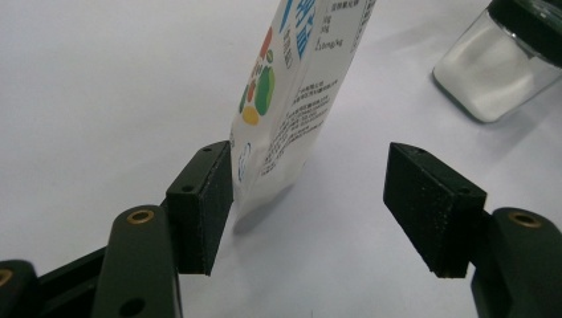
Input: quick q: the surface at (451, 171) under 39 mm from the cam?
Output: No.
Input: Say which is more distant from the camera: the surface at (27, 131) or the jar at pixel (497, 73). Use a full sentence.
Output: Comparing the surface at (27, 131) with the jar at pixel (497, 73), the object at greater depth is the jar at pixel (497, 73).
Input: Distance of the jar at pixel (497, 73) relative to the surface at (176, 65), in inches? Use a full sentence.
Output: Taking depth into account, the surface at (176, 65) and the jar at pixel (497, 73) are 9.4 in apart.
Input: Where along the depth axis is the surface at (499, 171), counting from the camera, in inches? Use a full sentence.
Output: In this image, the depth of the surface at (499, 171) is roughly 8.7 in.
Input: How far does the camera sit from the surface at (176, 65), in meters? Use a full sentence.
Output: The surface at (176, 65) appears at a camera distance of 0.204 m.
